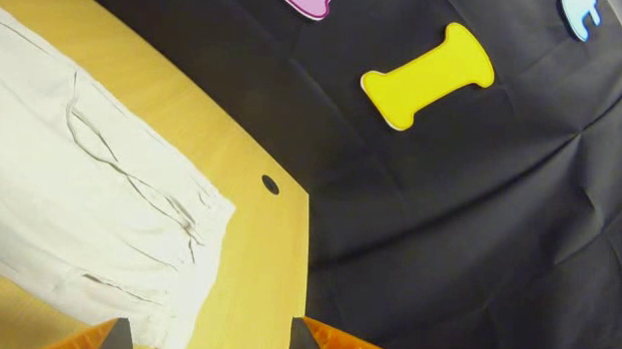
the point at (253, 41) distance from viewpoint: 64 cm
viewer distance to the point at (427, 276): 90 cm
depth reading for the point at (428, 176): 81 cm
greater camera distance (the point at (74, 307), the point at (233, 161)): The point at (233, 161)
lens-to-point at (364, 312) distance: 92 cm
estimated depth of the point at (437, 99): 68 cm
distance the point at (233, 161) to the point at (427, 276): 71 cm
dist the point at (428, 176) to the point at (364, 312): 50 cm
